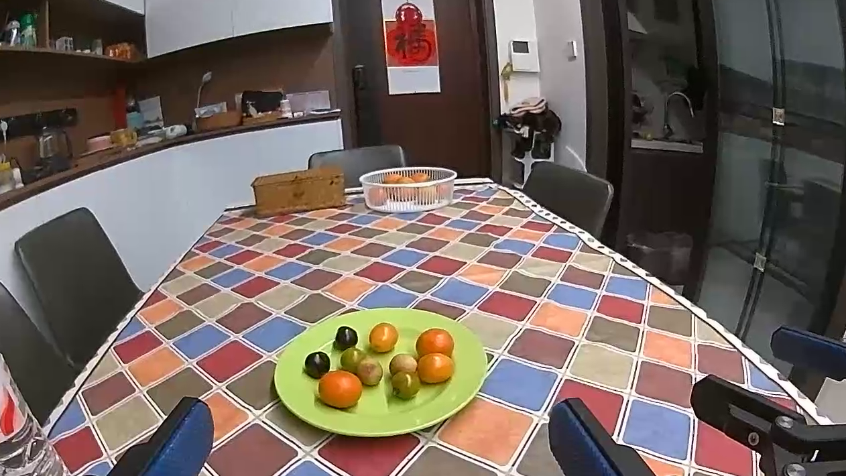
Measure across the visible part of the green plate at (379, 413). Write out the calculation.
Real size: about 21.4 cm
Opposite edges: (275, 372), (485, 372)
Size in the image = 485 - 275 = 210 px
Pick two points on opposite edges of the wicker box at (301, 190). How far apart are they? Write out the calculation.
Real size: about 24.8 cm
Opposite edges: (254, 197), (343, 185)
Size in the image = sqrt((343 - 254)^2 + (197 - 185)^2) = 90 px
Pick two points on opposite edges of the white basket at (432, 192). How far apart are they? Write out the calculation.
Real size: about 23.5 cm
Opposite edges: (363, 189), (453, 189)
Size in the image = 453 - 363 = 90 px
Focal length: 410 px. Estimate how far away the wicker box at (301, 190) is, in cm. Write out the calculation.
Distance from the camera = focal length * real size / size in the image = 410 * 24.8 / 90 = 113.0 cm
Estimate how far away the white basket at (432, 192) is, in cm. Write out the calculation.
Distance from the camera = focal length * real size / size in the image = 410 * 23.5 / 90 = 107.1 cm
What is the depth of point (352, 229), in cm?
91.9
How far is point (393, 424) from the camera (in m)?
0.338
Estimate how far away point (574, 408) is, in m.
0.100
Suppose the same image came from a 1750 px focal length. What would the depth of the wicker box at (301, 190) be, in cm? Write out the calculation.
Distance from the camera = focal length * real size / size in the image = 1750 * 24.8 / 90 = 482.2 cm
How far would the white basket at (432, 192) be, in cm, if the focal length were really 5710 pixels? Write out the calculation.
Distance from the camera = focal length * real size / size in the image = 5710 * 23.5 / 90 = 1490.9 cm
